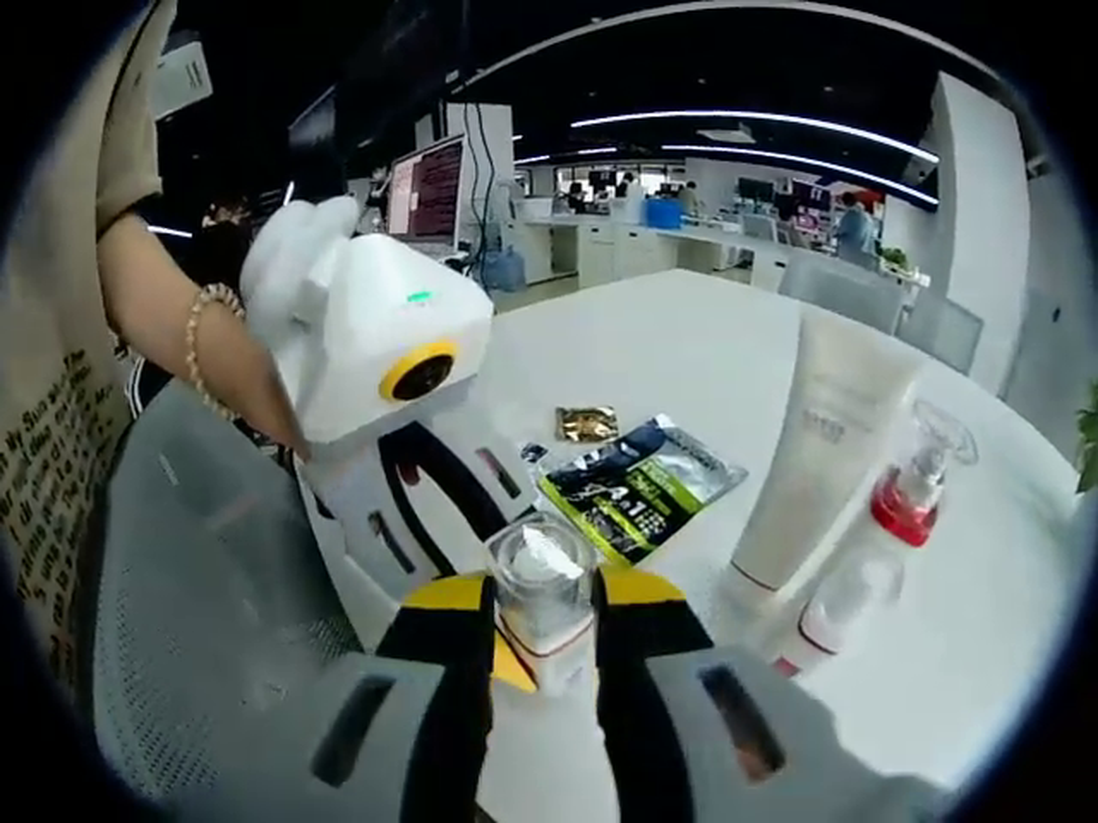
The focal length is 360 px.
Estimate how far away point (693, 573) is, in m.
0.214
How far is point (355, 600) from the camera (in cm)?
20.5
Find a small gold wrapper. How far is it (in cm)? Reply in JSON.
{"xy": [592, 424], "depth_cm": 37.2}
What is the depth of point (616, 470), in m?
0.307
